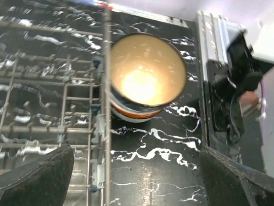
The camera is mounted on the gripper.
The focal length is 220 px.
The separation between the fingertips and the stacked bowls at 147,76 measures 8.6 inches.
